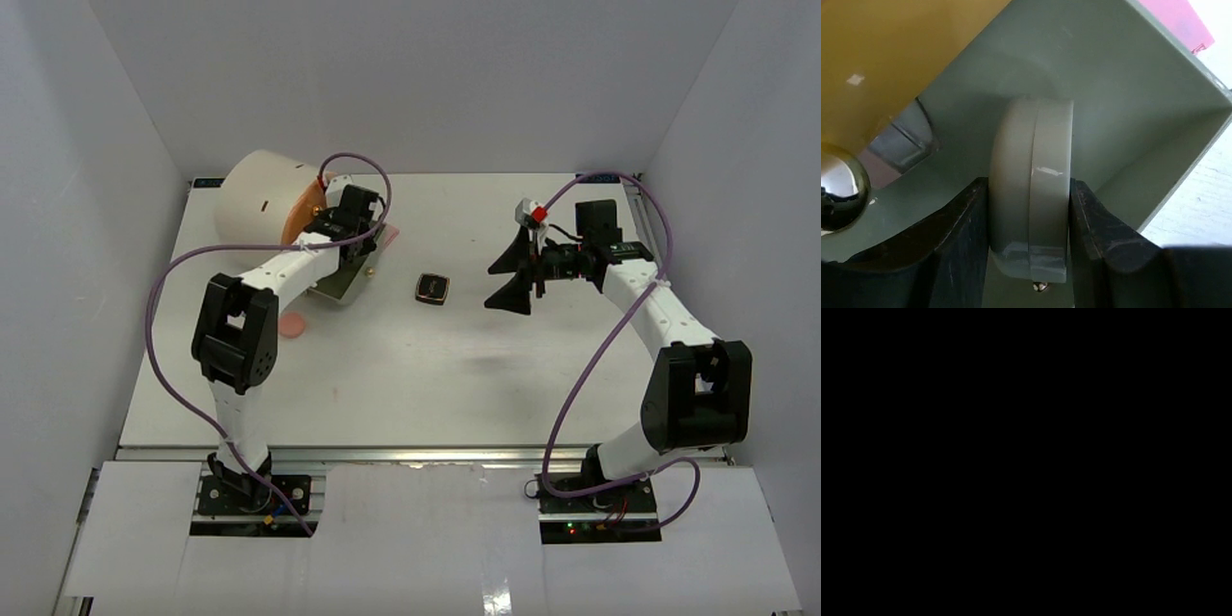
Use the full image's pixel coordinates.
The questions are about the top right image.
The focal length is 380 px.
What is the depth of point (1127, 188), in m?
0.19
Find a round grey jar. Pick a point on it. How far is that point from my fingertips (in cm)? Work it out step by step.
Where the fingertips would meet: at (1030, 187), depth ≈ 14.9 cm
Round grey jar: at (1033, 171), depth ≈ 12.8 cm
Ahead = object depth − fingertip depth = 12.8 − 14.9 = -2.1 cm
Right of the fingertips ≈ 0.2 cm
Down from the fingertips ≈ -0.8 cm
Distance = √(ahead² + right² + down²) = √((-2.1)² + 0.2² + (-0.8)²) = 2.3 cm
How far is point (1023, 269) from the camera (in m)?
0.14
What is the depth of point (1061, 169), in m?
0.13
